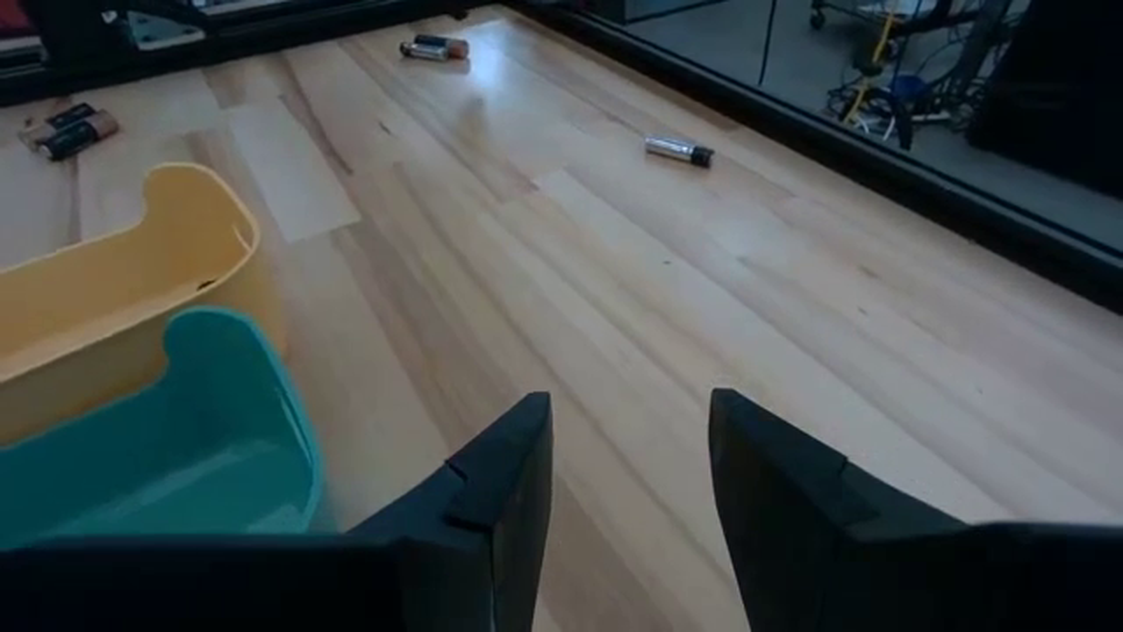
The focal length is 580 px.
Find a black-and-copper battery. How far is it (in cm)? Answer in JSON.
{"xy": [83, 132], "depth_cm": 38.2}
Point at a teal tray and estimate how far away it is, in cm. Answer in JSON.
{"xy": [188, 459], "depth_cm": 19.8}
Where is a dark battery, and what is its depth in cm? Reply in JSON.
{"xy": [430, 41], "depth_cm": 49.3}
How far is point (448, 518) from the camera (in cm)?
6.3
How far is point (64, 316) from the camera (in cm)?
24.5
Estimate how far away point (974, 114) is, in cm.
191.3
